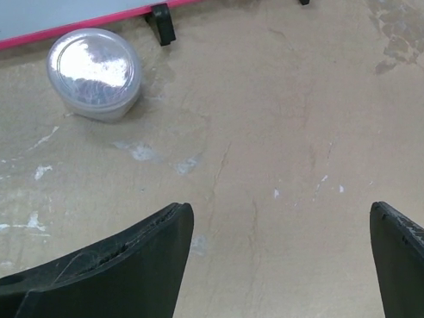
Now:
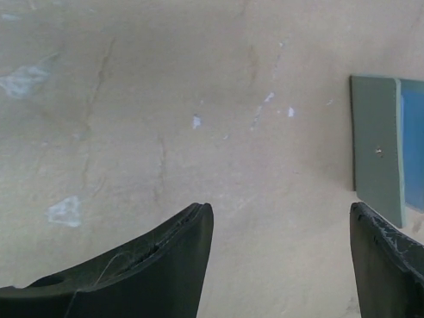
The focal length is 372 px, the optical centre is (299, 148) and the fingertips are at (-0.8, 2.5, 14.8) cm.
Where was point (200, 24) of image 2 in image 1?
[278, 133]
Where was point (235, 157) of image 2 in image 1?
[303, 218]
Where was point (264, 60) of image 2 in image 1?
[319, 154]
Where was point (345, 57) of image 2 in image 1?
[378, 151]
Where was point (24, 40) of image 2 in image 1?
[187, 145]
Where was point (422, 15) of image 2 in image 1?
out of view
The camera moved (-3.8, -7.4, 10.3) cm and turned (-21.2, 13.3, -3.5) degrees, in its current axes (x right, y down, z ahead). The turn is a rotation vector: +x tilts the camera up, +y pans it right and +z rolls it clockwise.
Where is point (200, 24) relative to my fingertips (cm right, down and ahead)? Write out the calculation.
Same point in image 1: (278, 133)
Lens distortion: small
Without the rotation = (278, 133) rotated by (21.2, -13.3, 3.5) degrees = (187, -23)
Shift in y = -23 - 24 = -47 px
Pixels from centre = -23 - 148 = -171 px
Depth = (focal length * move down - pixels from centre * move ahead) / shift = (372 * (-7.4) - (-171) * 10.3) / (-47) = (-2752.8 - (-1761.3)) / (-47) = -991.5 / (-47) = 21.1 cm
Right of the camera = (x - centre x) * depth / focal length = (200 - 299) * 21.1 / 372 = -5.6 cm
Down from the camera = (y - centre y) * depth / focal length = (24 - 148) * 21.1 / 372 = -7.0 cm
From the fingertips = (right, down, depth) - fingertips = (-5.6, -7.0, 21.1) - (-0.8, 2.5, 14.8) = (-4.8, -9.5, 6.3) cm
Between the fingers? no
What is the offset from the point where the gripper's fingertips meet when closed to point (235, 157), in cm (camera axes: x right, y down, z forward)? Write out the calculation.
Same point in image 1: (303, 218)
Lens distortion: small
Without the rotation = (303, 218) rotated by (21.2, -13.3, 3.5) degrees = (214, 76)
Shift in y = 76 - 157 = -81 px
Pixels from centre = 76 - 148 = -72 px
Depth = (focal length * move down - pixels from centre * move ahead) / shift = (372 * (-7.4) - (-72) * 10.3) / (-81) = (-2752.8 - (-741.6)) / (-81) = -2011.2 / (-81) = 24.8 cm
Right of the camera = (x - centre x) * depth / focal length = (235 - 299) * 24.8 / 372 = -4.3 cm
Down from the camera = (y - centre y) * depth / focal length = (157 - 148) * 24.8 / 372 = 0.6 cm
From the fingertips = (right, down, depth) - fingertips = (-4.3, 0.6, 24.8) - (-0.8, 2.5, 14.8) = (-3.5, -1.9, 10.0) cm
Between the fingers? no
